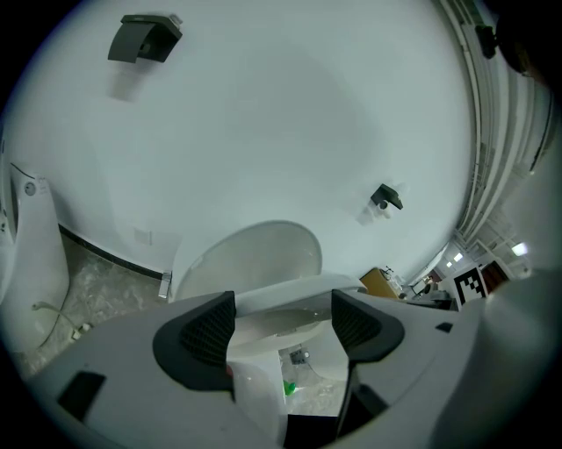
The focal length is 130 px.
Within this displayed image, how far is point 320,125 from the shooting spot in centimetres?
36.5

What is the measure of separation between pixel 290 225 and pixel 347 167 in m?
0.419

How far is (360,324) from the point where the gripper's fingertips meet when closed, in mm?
65

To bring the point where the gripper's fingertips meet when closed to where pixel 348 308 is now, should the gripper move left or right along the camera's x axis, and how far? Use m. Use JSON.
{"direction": "right", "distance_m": 0.031}

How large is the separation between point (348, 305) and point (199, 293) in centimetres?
27.1

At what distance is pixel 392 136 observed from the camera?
0.413m

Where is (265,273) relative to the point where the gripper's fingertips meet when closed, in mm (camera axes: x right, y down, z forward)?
(-43, 43, 150)

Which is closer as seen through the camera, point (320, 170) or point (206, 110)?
point (206, 110)

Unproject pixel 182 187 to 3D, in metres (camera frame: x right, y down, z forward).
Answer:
(-0.344, -0.133, 0.383)

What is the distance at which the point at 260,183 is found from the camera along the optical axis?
45.0cm

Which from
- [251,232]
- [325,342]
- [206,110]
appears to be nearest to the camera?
[251,232]

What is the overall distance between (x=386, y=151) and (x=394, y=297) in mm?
1219

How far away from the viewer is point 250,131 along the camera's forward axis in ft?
1.114

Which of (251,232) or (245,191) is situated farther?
(245,191)

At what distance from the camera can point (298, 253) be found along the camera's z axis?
0.266 meters

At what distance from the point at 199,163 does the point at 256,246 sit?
0.346 metres

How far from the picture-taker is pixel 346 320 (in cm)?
6.6

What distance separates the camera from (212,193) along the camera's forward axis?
427mm

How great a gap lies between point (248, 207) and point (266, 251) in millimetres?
301

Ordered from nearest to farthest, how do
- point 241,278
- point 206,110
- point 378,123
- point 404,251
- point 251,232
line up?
point 251,232
point 241,278
point 206,110
point 378,123
point 404,251

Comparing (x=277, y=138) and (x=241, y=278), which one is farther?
(x=277, y=138)

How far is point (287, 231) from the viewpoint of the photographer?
0.233 m

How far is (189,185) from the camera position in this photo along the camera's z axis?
387 mm

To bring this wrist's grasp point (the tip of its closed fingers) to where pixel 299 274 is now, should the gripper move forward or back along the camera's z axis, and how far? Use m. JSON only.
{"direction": "forward", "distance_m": 0.189}

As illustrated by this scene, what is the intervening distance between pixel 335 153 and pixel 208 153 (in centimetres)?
43.0

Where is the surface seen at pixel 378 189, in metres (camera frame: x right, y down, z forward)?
(0.478, -0.181, 0.571)

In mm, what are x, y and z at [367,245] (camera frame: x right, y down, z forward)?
(609, 146, 855)
